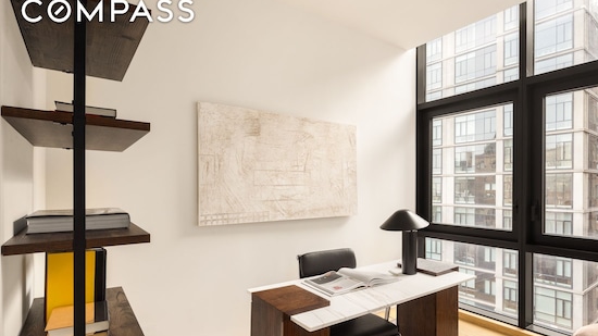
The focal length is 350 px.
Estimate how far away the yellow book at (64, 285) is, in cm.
119.3
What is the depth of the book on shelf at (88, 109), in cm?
105.2
